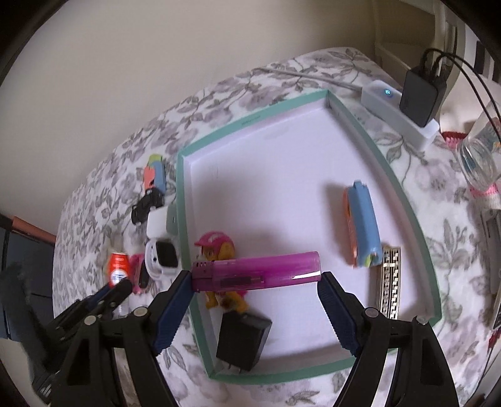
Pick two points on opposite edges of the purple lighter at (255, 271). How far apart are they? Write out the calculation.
Real span ≈ 2.0 cm
Edges: (254, 257), (257, 289)
Span in the image = √((257 - 254)² + (289 - 257)²) = 32 px
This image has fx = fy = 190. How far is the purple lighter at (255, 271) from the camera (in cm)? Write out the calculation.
Depth = focal length · real span / span in the image = 190 · 2.0 / 32 = 11.9 cm
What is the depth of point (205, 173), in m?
0.26
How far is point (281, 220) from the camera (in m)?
0.20
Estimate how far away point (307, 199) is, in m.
0.20
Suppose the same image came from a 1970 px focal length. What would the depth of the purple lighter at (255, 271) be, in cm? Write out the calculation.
Depth = focal length · real span / span in the image = 1970 · 2.0 / 32 = 123.1 cm
